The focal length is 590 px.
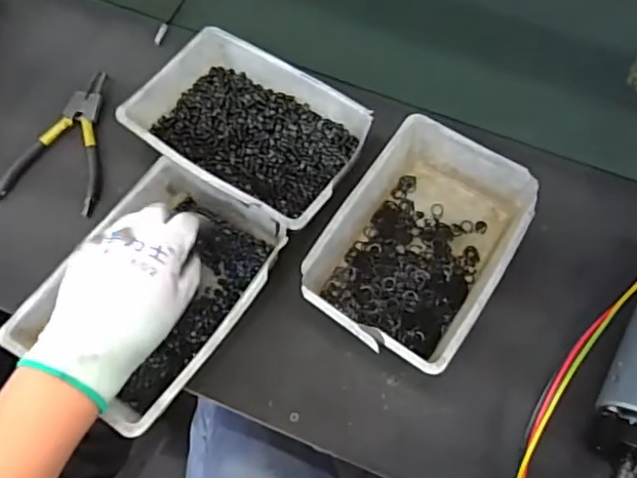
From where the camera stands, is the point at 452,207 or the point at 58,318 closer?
the point at 58,318

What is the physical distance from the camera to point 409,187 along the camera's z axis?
57.0cm

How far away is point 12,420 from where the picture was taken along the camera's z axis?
0.373m

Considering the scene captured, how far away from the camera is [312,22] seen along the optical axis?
2.309 feet

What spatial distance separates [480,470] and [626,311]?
7.05 inches

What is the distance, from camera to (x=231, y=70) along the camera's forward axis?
62.5 centimetres

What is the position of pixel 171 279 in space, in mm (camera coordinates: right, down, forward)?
(-105, 30, 437)

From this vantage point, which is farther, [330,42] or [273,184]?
[330,42]

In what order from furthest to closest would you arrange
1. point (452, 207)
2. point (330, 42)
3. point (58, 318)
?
point (330, 42)
point (452, 207)
point (58, 318)

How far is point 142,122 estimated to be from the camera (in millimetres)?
576

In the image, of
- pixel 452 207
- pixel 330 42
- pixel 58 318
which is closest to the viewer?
pixel 58 318

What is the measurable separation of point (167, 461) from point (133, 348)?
2.839ft

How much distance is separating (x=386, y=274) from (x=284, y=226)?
102 millimetres

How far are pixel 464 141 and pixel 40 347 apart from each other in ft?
1.238

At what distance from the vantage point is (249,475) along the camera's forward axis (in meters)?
0.641

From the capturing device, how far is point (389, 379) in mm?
489

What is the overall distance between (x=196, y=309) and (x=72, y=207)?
0.170m

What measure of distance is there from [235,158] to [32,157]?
0.200m

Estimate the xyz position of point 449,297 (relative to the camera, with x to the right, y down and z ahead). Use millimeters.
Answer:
(117, 52, 508)

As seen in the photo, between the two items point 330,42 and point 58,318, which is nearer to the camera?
point 58,318

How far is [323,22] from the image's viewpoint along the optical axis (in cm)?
70.4

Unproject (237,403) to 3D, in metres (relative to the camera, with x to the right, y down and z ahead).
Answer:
(-0.065, 0.137, 0.488)

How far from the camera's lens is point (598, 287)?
1.719 feet
